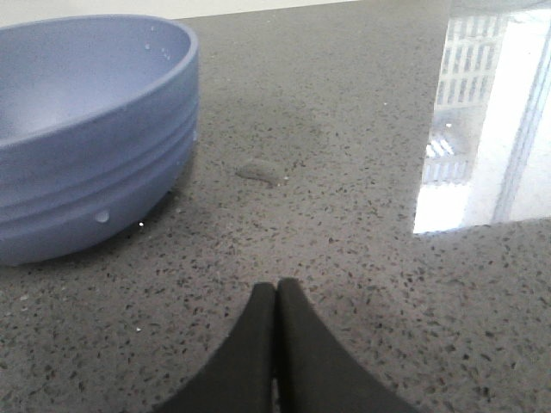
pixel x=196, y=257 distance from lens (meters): 0.181
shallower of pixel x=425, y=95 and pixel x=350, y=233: pixel x=350, y=233
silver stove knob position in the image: no silver stove knob in view
